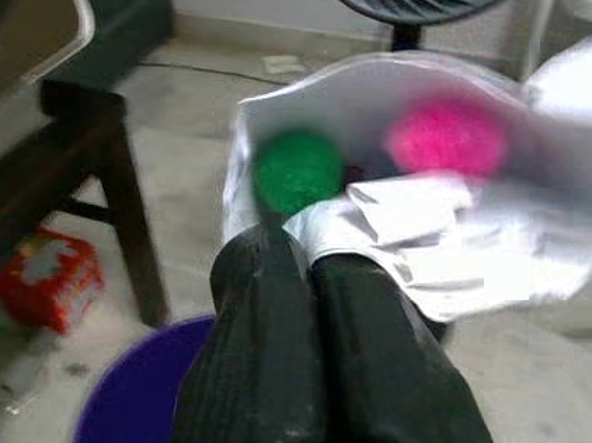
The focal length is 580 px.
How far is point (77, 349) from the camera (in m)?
0.931
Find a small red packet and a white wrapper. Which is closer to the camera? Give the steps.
Small red packet: pixel (45, 278), depth ≈ 90.3 cm
White wrapper: pixel (470, 198), depth ≈ 11.8 cm
Comparison: 11.8 < 90.3
Closer: white wrapper
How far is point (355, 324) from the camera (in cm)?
6.7
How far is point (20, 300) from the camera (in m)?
0.915
